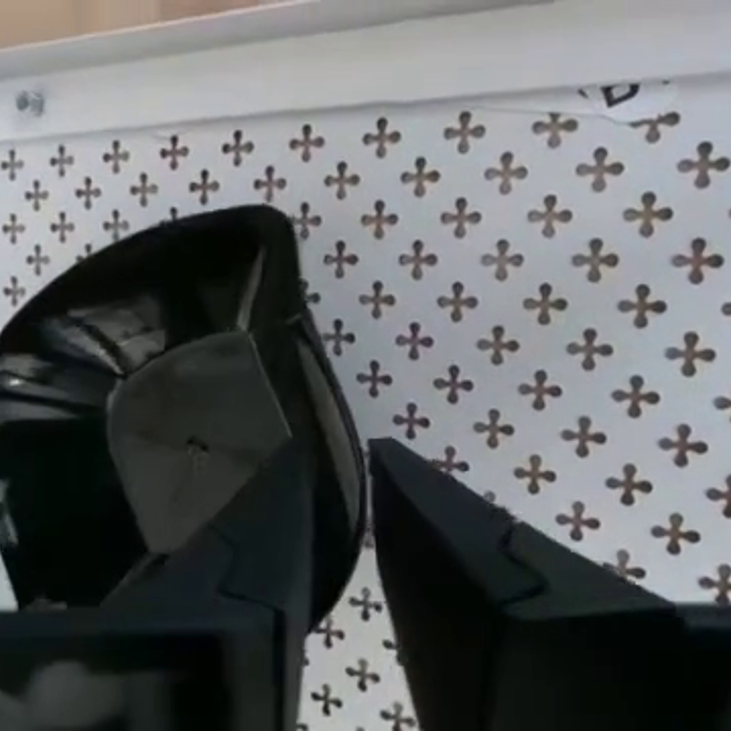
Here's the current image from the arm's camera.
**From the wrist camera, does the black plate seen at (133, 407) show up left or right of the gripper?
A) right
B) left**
B

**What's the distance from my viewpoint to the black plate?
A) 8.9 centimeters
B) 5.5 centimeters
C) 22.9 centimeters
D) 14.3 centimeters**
D

